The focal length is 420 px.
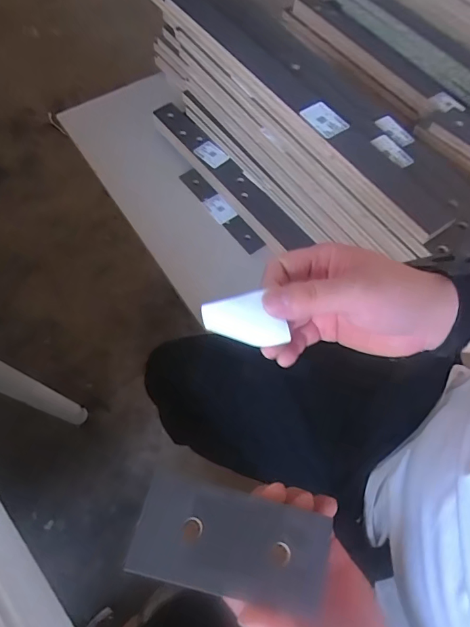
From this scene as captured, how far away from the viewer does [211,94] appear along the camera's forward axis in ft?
2.551

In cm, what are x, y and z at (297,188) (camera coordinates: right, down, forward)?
(10.1, -20.1, 67.3)

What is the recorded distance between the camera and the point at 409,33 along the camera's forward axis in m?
1.022

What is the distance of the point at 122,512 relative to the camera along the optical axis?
115.1 cm

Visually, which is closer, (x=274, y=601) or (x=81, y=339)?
(x=274, y=601)

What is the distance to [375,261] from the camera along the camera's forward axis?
294 millimetres

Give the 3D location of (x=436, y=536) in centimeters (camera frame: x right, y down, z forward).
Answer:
(14.8, 16.3, 30.6)

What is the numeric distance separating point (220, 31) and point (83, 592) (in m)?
1.263

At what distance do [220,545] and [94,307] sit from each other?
1.262m

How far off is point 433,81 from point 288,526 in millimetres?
1027

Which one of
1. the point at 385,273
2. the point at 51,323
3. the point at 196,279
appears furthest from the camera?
the point at 51,323

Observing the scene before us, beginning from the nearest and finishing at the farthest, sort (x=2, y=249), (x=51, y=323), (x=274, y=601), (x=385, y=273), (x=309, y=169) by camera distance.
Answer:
(x=274, y=601) → (x=385, y=273) → (x=309, y=169) → (x=51, y=323) → (x=2, y=249)

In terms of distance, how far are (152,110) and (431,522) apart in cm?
88.6

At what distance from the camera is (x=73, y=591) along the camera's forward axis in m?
1.044

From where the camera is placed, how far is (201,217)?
778 mm

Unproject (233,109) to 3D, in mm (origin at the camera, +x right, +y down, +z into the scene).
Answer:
(-3, -355, 729)

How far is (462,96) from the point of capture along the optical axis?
895mm

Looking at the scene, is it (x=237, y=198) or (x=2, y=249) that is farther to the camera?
(x=2, y=249)

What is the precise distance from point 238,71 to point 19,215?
4.324 feet

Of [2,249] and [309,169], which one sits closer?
[309,169]

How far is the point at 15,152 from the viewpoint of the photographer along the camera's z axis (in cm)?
190.1

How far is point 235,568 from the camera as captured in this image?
253mm

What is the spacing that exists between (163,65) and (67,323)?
82.7cm
